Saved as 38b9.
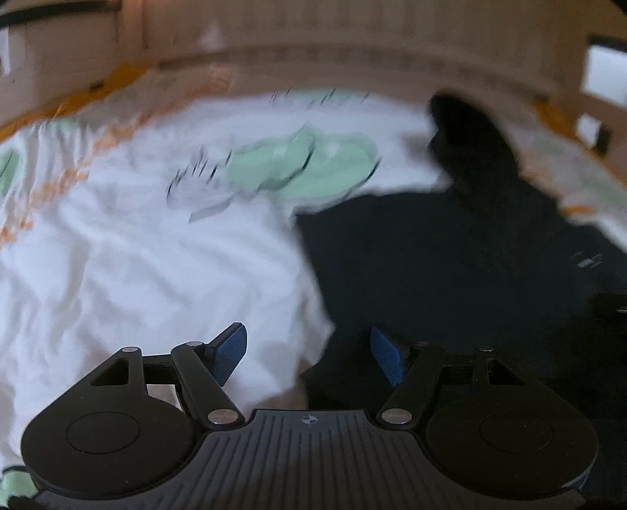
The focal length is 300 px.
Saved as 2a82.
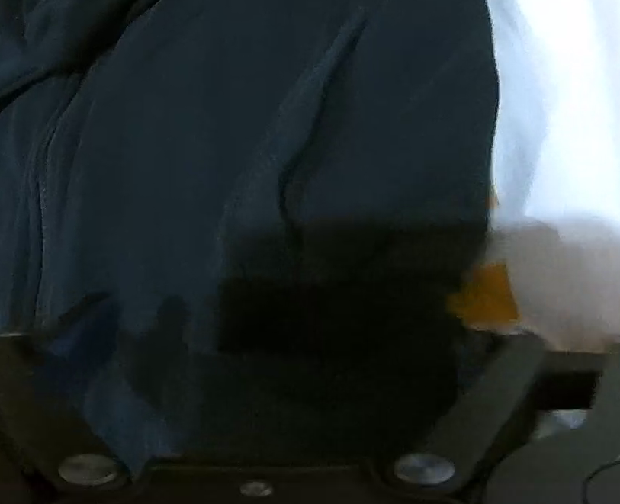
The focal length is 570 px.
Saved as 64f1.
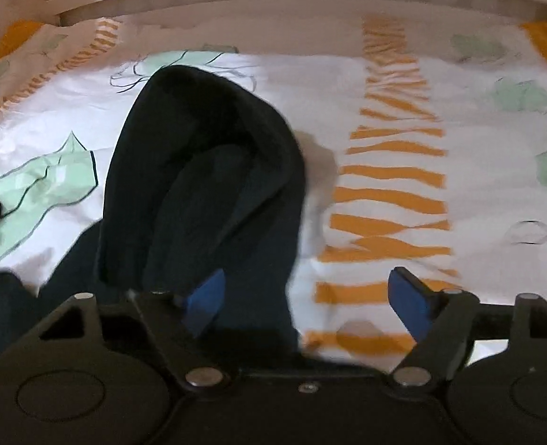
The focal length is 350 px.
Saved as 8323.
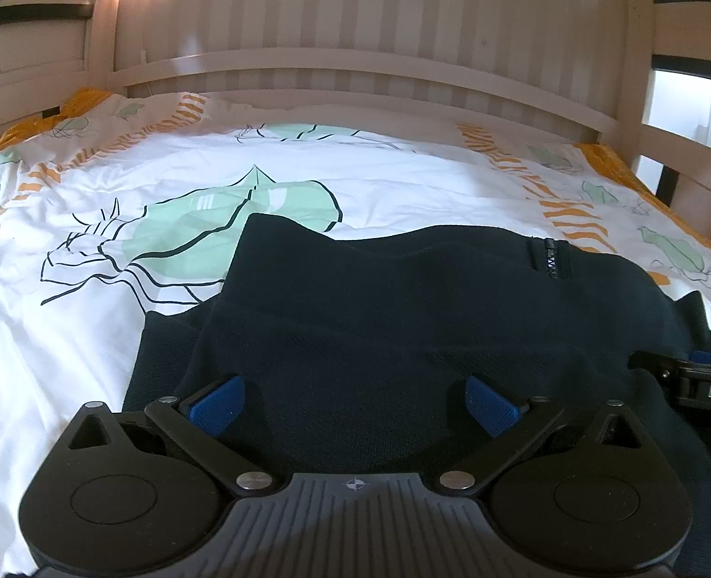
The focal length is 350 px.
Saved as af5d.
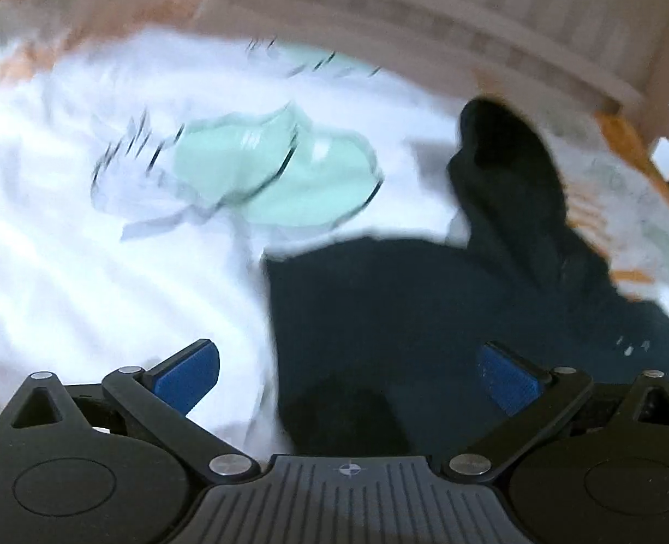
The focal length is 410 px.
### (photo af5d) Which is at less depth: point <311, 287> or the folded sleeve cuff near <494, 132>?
Point <311, 287>

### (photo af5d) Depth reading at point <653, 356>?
Around 28.1 centimeters

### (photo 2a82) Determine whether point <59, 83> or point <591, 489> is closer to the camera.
Point <591, 489>

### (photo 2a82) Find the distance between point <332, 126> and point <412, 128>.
Around 2.4 centimeters

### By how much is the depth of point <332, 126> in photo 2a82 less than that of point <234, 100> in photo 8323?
73.8 centimeters

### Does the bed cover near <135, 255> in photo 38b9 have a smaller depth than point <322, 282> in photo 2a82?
No

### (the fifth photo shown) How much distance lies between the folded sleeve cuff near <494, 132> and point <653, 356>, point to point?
Around 30.8 centimeters

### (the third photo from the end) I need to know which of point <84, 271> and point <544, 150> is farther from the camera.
Point <544, 150>

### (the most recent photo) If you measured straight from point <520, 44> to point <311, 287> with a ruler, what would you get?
Around 107.3 centimeters

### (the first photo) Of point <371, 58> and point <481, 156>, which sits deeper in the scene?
Point <371, 58>

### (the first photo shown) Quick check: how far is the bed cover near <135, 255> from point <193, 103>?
Around 64.5 centimeters

